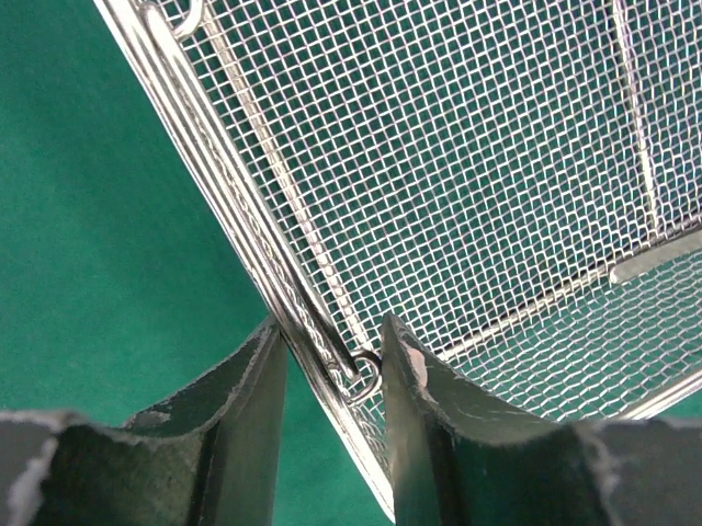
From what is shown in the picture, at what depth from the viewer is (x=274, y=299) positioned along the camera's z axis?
124 mm

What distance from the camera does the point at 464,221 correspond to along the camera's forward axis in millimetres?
204

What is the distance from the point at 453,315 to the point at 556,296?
0.053 m

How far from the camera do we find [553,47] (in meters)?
0.192

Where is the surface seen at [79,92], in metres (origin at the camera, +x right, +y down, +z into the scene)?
(-0.092, -0.058, 0.158)

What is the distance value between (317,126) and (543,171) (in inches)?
3.98

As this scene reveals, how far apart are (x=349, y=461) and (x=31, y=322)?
0.150 metres

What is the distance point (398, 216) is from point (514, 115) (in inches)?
2.54

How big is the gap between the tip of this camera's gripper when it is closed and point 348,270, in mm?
50

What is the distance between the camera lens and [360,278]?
0.200 metres

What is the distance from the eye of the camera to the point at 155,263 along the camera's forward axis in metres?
0.179

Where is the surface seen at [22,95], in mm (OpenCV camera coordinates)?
(-109, -56, 154)

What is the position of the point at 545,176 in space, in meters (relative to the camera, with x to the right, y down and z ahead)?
(0.085, -0.038, 0.208)

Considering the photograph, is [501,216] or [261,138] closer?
[261,138]

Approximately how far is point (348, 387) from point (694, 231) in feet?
0.658

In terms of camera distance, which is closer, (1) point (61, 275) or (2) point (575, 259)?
(1) point (61, 275)

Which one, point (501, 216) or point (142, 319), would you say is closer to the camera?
point (142, 319)

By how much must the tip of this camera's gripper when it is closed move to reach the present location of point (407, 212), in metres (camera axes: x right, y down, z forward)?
(0.029, -0.040, 0.046)

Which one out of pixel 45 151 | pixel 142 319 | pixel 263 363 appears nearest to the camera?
pixel 263 363

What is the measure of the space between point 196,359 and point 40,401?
0.062 metres

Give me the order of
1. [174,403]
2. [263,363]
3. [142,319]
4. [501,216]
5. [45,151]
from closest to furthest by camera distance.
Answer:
[174,403]
[263,363]
[45,151]
[142,319]
[501,216]

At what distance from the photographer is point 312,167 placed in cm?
18.1

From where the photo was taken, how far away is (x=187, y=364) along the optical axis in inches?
7.61

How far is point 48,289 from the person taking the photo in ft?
0.565

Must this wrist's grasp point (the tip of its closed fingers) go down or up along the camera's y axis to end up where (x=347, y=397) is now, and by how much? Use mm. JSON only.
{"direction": "down", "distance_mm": 19}

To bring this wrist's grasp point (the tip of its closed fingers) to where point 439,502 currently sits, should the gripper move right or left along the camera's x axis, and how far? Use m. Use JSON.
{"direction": "right", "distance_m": 0.016}

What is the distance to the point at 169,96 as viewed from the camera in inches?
4.09
